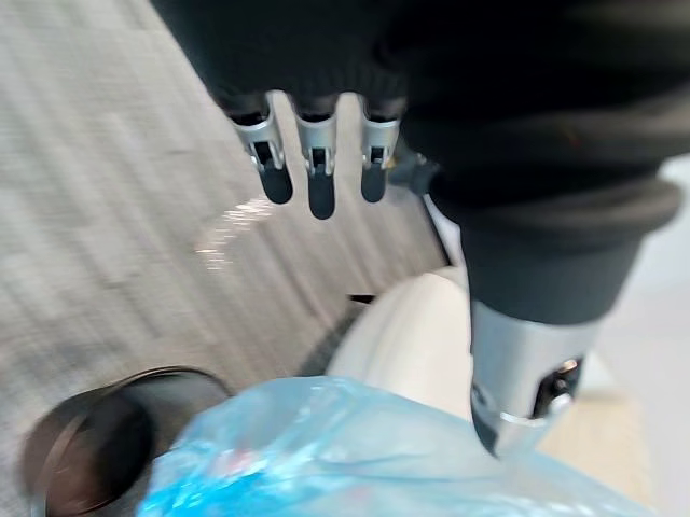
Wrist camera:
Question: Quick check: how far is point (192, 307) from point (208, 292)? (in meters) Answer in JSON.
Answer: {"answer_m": 0.050}

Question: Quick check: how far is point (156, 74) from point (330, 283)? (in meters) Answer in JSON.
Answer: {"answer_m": 0.695}

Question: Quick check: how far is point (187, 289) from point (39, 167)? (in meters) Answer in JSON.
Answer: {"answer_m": 0.305}

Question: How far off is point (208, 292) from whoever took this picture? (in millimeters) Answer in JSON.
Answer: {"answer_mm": 716}

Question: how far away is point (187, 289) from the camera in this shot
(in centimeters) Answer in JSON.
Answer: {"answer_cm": 67.9}

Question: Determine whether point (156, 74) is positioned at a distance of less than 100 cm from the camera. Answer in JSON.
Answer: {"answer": true}

